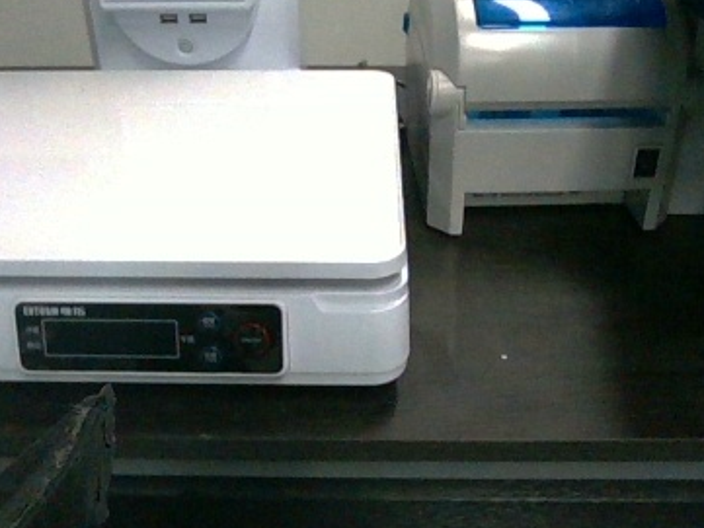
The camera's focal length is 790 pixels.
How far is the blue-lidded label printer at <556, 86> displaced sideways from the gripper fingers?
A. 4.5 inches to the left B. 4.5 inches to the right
B

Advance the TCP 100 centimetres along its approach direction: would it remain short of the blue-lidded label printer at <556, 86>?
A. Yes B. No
B

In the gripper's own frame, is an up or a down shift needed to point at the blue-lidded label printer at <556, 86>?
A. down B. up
A

